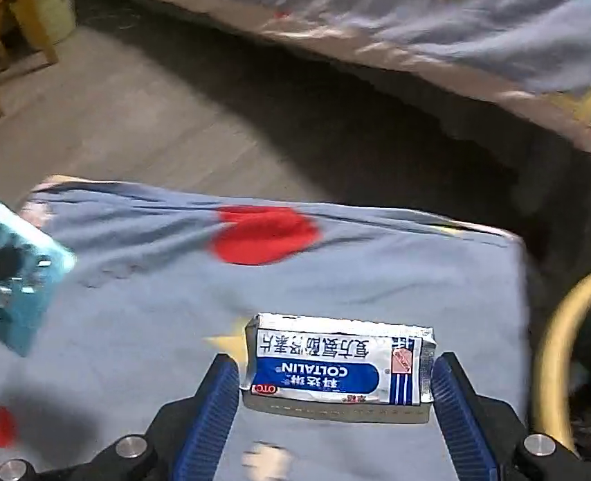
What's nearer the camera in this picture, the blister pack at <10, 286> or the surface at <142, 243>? The blister pack at <10, 286>.
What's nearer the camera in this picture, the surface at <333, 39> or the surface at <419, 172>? The surface at <333, 39>.
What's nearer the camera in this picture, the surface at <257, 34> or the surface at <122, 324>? The surface at <122, 324>.
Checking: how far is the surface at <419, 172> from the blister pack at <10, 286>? Roughly 26 inches.
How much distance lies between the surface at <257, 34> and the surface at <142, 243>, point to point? Roughly 20 inches.
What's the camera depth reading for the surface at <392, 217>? Roughly 15 inches.
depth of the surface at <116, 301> Roughly 14 inches.
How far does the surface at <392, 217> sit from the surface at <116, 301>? Roughly 10 inches.
